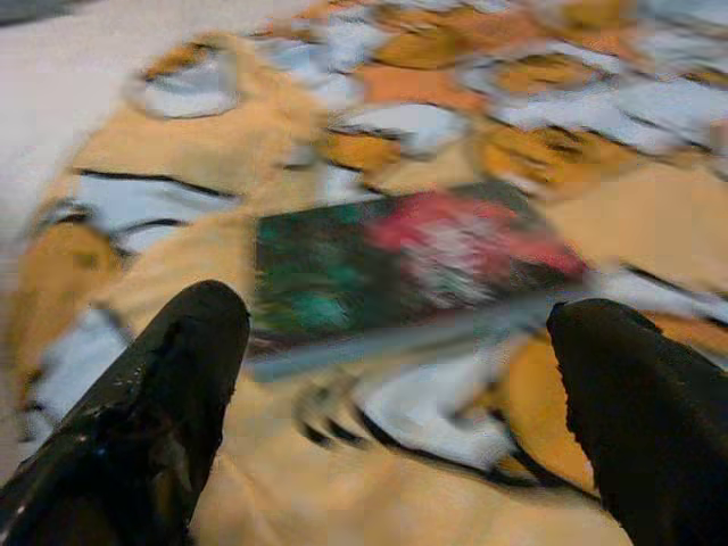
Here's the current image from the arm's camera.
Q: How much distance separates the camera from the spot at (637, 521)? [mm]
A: 71 millimeters
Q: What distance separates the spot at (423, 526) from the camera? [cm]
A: 19.3 centimeters
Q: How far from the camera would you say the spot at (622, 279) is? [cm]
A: 25.8 centimeters
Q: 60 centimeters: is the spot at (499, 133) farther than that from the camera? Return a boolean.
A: false
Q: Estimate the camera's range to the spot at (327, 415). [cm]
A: 23.0 centimeters
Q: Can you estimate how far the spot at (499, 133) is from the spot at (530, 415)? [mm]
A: 269 millimeters
